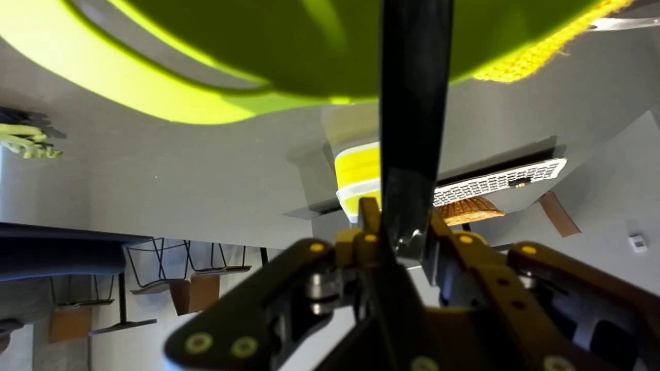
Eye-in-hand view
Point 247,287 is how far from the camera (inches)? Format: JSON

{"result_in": 4.0}

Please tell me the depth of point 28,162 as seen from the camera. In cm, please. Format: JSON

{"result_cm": 38.0}

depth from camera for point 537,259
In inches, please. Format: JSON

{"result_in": 4.5}

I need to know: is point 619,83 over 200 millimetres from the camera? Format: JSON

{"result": true}

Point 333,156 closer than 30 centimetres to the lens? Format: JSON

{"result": false}

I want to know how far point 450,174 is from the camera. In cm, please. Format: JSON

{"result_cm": 73.4}

